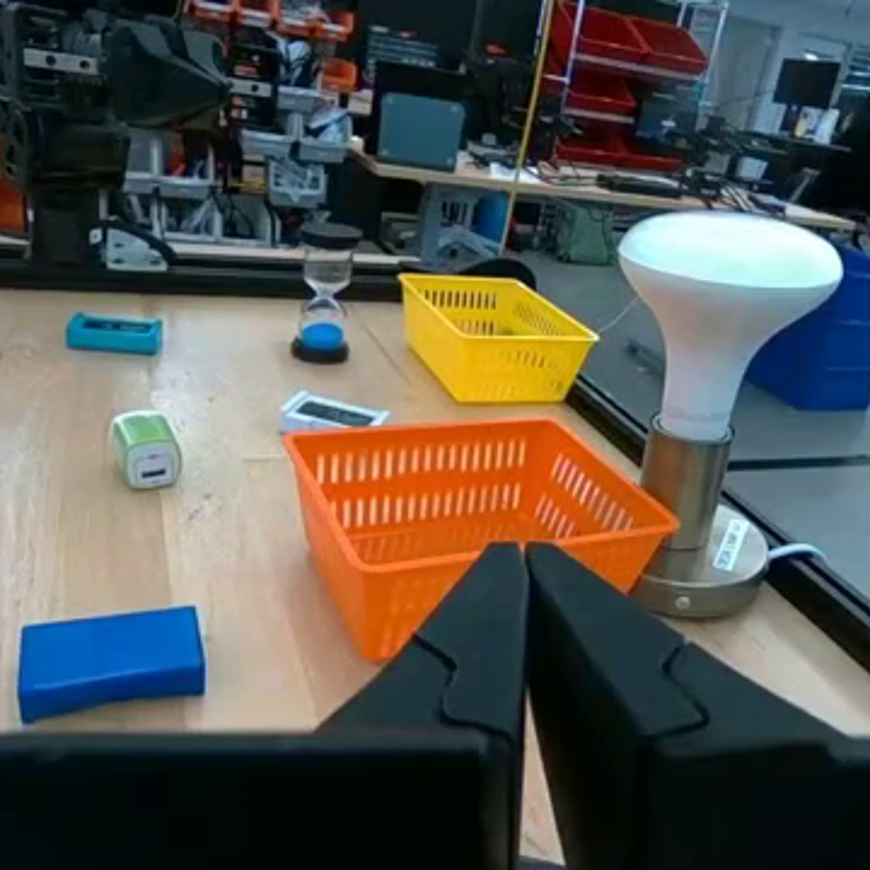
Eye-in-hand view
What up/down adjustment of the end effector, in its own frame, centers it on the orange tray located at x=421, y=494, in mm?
For the arm to point straight at the orange tray located at x=421, y=494, its up/down shift in the gripper's frame is 111 millimetres down.
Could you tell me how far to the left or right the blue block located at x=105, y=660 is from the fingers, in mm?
My estimate is 128 millimetres left.
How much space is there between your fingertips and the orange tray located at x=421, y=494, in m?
The fingertips are 0.290 metres from the orange tray located at x=421, y=494.
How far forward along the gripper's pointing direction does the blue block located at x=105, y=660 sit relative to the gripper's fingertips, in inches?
It's 5.3 inches.
